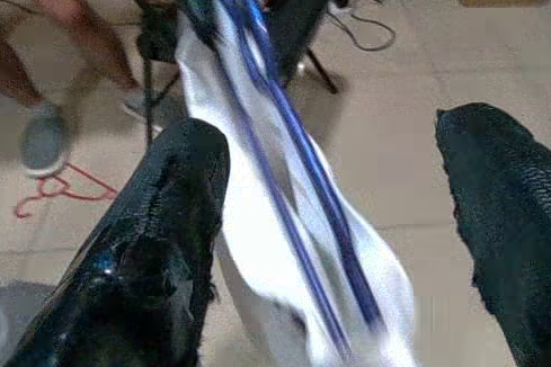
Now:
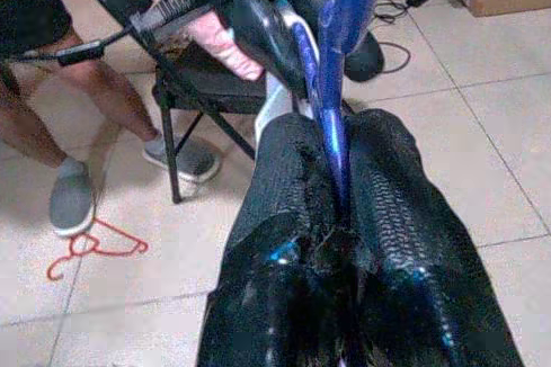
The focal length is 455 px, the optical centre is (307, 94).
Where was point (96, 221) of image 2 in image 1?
[67, 165]
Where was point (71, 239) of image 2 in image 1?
[41, 180]
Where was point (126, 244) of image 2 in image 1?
[96, 190]
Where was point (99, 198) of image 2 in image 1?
[73, 143]
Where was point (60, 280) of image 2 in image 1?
[27, 219]
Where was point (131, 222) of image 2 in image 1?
[102, 169]
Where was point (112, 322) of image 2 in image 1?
hidden
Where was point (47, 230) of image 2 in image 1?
[18, 169]
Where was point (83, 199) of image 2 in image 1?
[57, 142]
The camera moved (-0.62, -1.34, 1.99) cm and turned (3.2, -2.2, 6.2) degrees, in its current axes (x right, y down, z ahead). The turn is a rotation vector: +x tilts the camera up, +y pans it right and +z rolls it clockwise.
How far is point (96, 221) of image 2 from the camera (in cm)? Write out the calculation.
Match in image 1: (67, 165)
Lens distortion: small
With the camera's turn undone = (67, 165) rotated by (-3.2, 2.2, -6.2) degrees = (96, 214)
Shift in y = 214 − 221 = -7 px, too small to triangulate
Depth ≈ 116.4 cm
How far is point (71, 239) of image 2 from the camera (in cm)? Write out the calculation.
Match in image 1: (41, 180)
Lens distortion: small
With the camera's turn undone = (41, 180) rotated by (-3.2, 2.2, -6.2) degrees = (72, 232)
Shift in y = 232 − 239 = -7 px, too small to triangulate
Depth ≈ 113.2 cm
